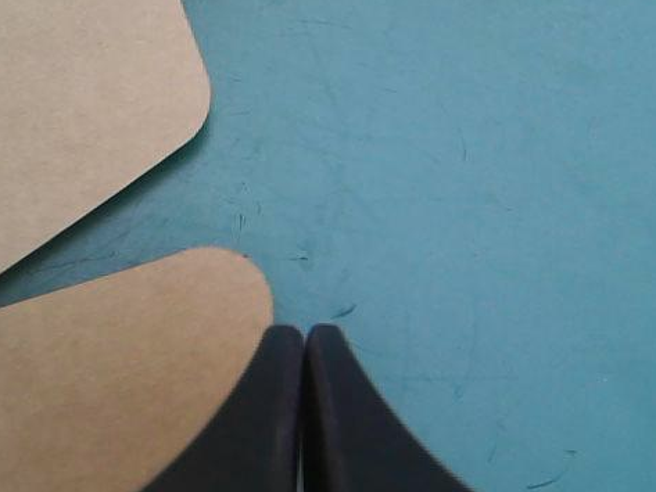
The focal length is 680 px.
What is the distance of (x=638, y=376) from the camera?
248 mm

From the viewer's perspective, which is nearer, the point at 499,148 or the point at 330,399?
the point at 330,399

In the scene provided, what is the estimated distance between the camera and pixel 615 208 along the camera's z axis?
25.4 cm

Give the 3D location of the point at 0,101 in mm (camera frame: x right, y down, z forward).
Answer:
(-107, -47, 218)

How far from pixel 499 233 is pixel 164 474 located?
7.44 inches

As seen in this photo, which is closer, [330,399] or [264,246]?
[330,399]

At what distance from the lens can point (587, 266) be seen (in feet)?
0.82

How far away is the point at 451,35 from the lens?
25.1 cm

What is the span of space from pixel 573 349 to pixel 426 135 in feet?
0.29

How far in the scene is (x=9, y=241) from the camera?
212mm

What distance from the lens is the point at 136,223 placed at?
0.22 metres

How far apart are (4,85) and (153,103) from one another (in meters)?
0.05

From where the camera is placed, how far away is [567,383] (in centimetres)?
24.4

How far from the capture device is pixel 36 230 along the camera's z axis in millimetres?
214

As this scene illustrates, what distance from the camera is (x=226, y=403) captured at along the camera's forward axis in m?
0.09

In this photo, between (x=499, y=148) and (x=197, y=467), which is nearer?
(x=197, y=467)

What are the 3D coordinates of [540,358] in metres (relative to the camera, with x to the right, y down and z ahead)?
(0.072, 0.038, 0.243)

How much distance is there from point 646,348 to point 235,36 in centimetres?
18.1

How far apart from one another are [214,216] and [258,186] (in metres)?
0.02

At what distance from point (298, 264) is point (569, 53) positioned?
130 mm

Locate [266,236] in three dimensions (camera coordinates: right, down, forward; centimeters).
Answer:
(-2.1, -0.3, 23.1)
